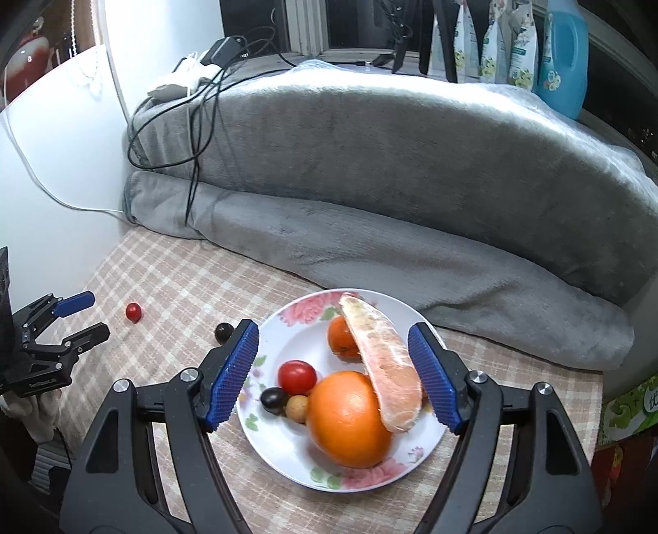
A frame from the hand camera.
Next, the distance between the plate located at (267,353) and the pomelo segment located at (381,366).
About 10.7 centimetres.
Next, the distance between the point at (524,307) and the point at (280,406).
About 23.2 centimetres.
Next, the distance between the point at (408,92) and the point at (265,456).
About 29.8 centimetres.
Next, the distance between the point at (394,401) and the point at (193,254).
About 32.9 centimetres.
Is it the case that the plate located at (267,353) is closer to the camera than the point at (280,406)?
No.
Camera-wise, the pomelo segment located at (381,366) or the point at (524,307), which is closer?
The pomelo segment located at (381,366).
